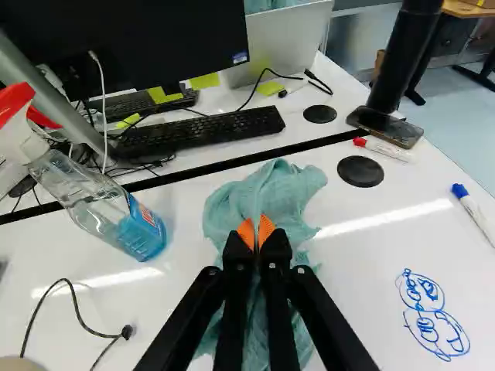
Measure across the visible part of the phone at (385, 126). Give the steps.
Real size ≈ 15.9 cm
Endpoints: (353, 112), (417, 140)
Size in the image = √((417 - 353)² + (140 - 112)²) = 70 px
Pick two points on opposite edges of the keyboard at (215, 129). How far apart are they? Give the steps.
Real size ≈ 42.7 cm
Endpoints: (116, 147), (282, 118)
Size in the image = √((282 - 116)² + (147 - 118)²) = 169 px
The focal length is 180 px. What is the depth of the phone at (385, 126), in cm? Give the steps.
Distance from the camera = focal length · real size / size in the image = 180 · 15.9 / 70 = 40.9 cm
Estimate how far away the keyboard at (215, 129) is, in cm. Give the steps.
Distance from the camera = focal length · real size / size in the image = 180 · 42.7 / 169 = 45.5 cm
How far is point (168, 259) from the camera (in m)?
0.318
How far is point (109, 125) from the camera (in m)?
0.582
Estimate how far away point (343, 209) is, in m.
0.339
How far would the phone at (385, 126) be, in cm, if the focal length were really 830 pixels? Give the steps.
Distance from the camera = focal length · real size / size in the image = 830 · 15.9 / 70 = 188.5 cm
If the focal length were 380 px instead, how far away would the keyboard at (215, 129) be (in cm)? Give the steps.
Distance from the camera = focal length · real size / size in the image = 380 · 42.7 / 169 = 96.0 cm
